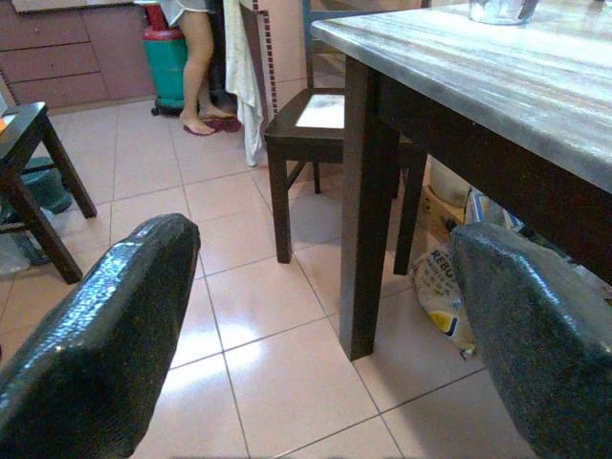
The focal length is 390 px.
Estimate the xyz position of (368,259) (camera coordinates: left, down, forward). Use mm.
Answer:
(-117, 70, 728)

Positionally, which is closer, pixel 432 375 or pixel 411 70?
pixel 411 70

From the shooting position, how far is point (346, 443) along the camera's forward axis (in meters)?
0.783

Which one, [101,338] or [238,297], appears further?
[238,297]

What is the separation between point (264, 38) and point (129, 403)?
1322 millimetres

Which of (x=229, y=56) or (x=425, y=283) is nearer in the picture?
(x=425, y=283)

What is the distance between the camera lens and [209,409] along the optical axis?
84.4cm

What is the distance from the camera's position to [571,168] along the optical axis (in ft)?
0.820

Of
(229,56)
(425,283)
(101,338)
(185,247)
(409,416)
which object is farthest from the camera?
(229,56)

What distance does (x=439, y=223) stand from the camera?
1.183 m

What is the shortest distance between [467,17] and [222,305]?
86.3 centimetres

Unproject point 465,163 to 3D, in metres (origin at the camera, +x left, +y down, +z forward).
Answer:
(-0.158, -0.058, 0.386)

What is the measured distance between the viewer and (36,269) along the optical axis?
3.971ft

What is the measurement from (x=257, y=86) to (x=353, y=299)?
99.9 centimetres

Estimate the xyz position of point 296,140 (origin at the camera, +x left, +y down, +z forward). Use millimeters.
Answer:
(22, -198, 937)

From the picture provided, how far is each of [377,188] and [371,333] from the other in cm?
40.0

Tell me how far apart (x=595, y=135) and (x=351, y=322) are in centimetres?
66.0

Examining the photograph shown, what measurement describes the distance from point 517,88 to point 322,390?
74.4 cm

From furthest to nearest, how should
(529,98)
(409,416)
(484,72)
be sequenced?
(409,416) → (484,72) → (529,98)

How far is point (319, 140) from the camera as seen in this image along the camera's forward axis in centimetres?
92.3

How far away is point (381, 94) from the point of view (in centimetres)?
51.6

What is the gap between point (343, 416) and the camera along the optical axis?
0.822m

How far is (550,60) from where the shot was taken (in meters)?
0.380
